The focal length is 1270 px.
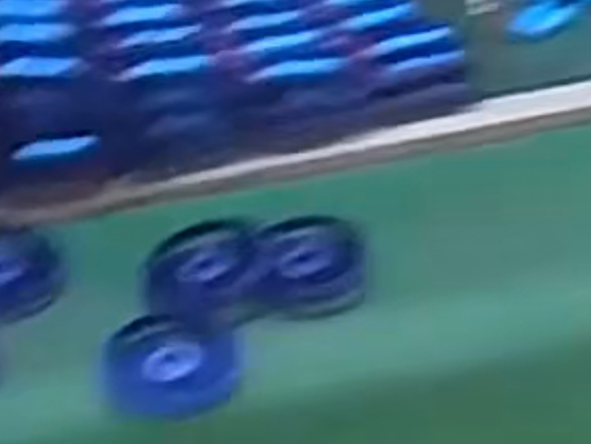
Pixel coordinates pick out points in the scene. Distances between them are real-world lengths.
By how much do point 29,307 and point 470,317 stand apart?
0.908 ft

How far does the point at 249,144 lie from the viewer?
0.919 m

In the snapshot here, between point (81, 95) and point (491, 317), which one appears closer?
point (491, 317)

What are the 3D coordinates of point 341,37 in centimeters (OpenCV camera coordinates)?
(3.5, -14.0, 98.0)

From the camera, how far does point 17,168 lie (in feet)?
2.889

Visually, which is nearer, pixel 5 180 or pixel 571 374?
pixel 571 374

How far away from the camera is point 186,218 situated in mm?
854

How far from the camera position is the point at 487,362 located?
2.522 feet

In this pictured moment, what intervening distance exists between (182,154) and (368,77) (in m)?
0.154

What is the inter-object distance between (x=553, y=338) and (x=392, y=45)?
0.965 feet

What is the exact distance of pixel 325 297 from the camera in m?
0.806

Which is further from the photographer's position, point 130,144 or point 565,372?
point 130,144

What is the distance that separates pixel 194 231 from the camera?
847mm

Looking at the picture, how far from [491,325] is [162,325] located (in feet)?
0.660

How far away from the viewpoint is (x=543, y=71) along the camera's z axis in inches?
41.09

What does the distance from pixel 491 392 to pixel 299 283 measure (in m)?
0.139

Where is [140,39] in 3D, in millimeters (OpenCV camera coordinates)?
(-114, -135, 937)

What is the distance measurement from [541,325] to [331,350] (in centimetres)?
12.5

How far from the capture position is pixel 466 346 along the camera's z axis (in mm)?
776

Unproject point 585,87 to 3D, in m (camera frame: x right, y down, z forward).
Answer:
(0.228, -0.105, 1.035)

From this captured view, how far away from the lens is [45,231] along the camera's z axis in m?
0.857
